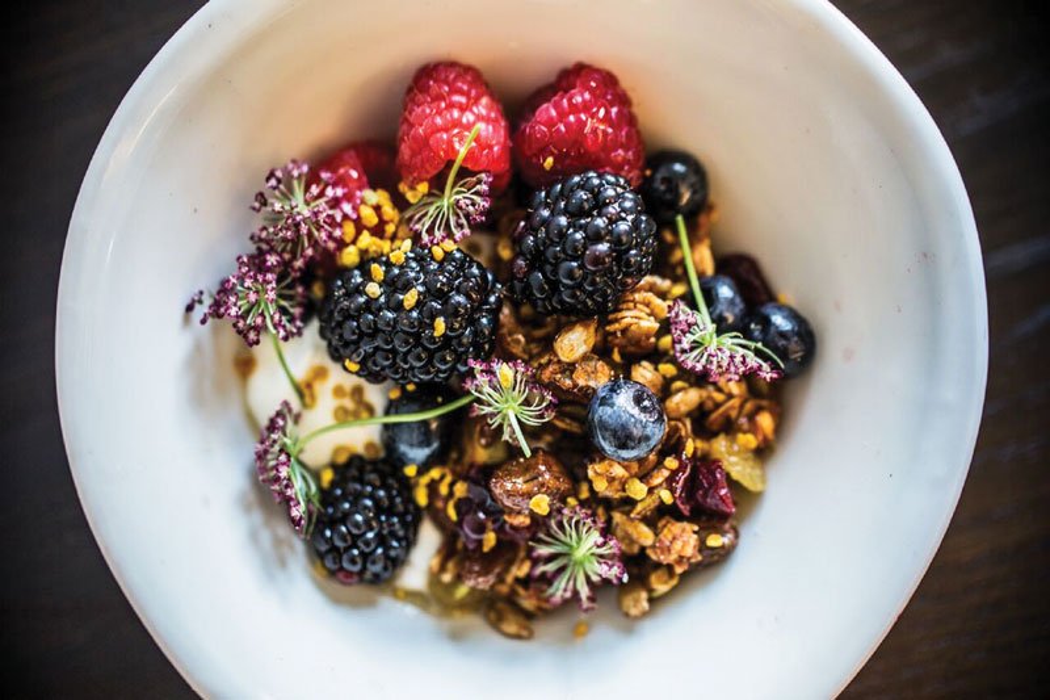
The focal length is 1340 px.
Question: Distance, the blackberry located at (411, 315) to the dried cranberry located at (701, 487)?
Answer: 5.7 centimeters

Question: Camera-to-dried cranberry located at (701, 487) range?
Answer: 22.4 centimeters

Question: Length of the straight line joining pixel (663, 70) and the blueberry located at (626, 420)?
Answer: 6.0 centimeters

